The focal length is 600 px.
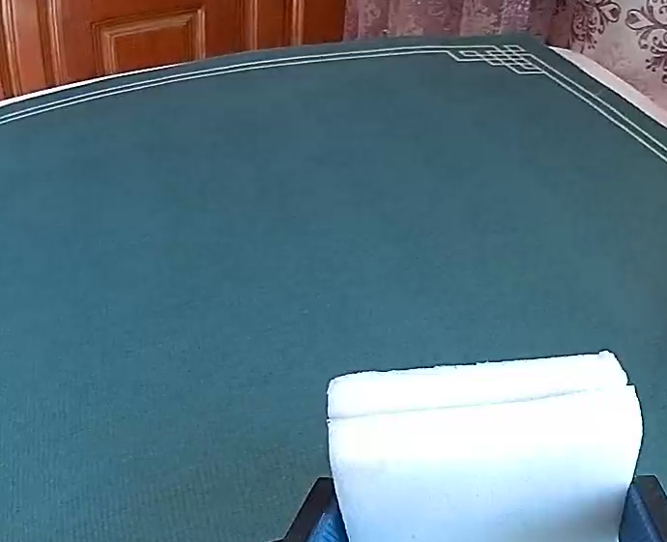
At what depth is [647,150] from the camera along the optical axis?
0.374 meters

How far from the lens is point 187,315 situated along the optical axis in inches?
9.81

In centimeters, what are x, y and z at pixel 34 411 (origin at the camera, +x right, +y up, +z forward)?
(-12.1, -4.9, 21.0)

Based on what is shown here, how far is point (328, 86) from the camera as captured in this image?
433mm

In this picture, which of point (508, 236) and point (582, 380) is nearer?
point (582, 380)

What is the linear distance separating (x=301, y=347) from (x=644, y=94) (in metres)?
0.459

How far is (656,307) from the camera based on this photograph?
0.810ft

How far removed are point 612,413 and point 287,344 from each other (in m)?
0.153

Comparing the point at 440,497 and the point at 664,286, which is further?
the point at 664,286

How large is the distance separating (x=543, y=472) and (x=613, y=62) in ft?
1.730

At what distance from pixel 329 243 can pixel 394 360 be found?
7.9 centimetres

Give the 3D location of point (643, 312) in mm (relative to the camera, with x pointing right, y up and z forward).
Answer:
(140, -18, 244)

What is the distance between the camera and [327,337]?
23.7 cm

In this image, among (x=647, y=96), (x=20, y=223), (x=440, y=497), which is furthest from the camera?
(x=647, y=96)

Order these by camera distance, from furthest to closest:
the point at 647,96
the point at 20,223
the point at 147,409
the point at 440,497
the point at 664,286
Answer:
the point at 647,96 → the point at 20,223 → the point at 664,286 → the point at 147,409 → the point at 440,497

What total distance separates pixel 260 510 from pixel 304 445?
2.9cm

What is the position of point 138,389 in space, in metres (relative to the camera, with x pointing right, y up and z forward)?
(-0.076, -0.043, 0.218)

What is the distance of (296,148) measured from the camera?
358 millimetres

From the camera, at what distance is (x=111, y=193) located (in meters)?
0.326

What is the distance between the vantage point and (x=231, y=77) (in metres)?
0.450

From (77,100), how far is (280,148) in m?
0.202

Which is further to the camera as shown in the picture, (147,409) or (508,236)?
(508,236)

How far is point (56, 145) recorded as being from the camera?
379 mm
